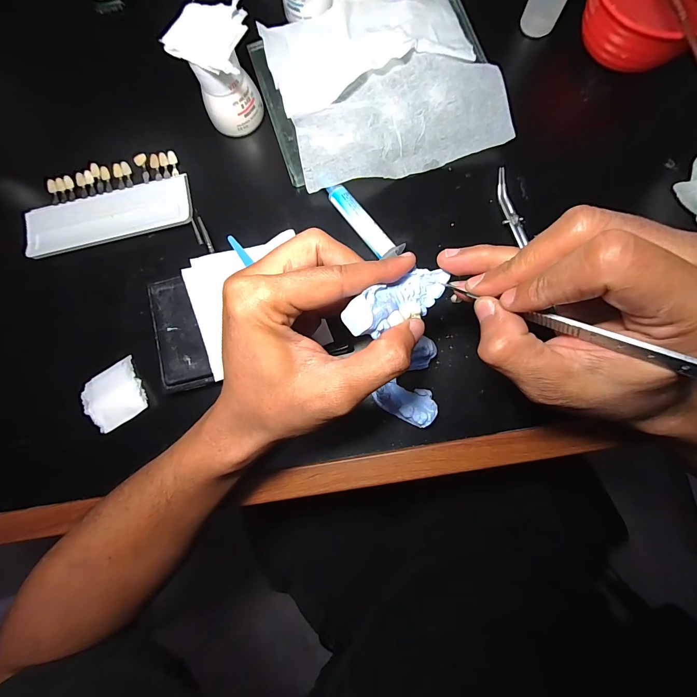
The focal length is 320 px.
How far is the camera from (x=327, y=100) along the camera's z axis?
27.5cm

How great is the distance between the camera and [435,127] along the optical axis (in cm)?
27.6

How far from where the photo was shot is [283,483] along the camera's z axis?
25.5cm

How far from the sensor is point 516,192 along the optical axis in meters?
0.275

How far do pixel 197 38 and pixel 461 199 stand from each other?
236 mm

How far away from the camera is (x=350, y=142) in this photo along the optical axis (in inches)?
10.90

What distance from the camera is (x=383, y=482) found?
250mm

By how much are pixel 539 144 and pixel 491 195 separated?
10.0cm

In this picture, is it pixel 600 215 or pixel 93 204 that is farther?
pixel 93 204

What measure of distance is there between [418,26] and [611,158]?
211mm

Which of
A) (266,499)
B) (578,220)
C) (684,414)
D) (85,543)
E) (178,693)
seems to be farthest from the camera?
(178,693)

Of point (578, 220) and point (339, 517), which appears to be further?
point (339, 517)

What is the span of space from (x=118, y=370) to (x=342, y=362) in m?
0.227

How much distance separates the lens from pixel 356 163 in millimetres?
269

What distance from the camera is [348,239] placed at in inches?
10.99

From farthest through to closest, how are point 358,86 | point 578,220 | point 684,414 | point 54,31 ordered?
1. point 54,31
2. point 358,86
3. point 684,414
4. point 578,220

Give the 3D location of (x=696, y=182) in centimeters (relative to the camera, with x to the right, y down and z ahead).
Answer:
(27.6, -13.1, 25.3)

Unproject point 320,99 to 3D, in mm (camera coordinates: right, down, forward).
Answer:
(-24, -215, 275)

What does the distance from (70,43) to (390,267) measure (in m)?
0.553

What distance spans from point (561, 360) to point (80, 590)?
29.4 cm

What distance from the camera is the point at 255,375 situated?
0.153m

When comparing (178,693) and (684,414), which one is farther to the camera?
(178,693)

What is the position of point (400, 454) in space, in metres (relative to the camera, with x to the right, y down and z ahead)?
(0.041, 0.084, 0.254)
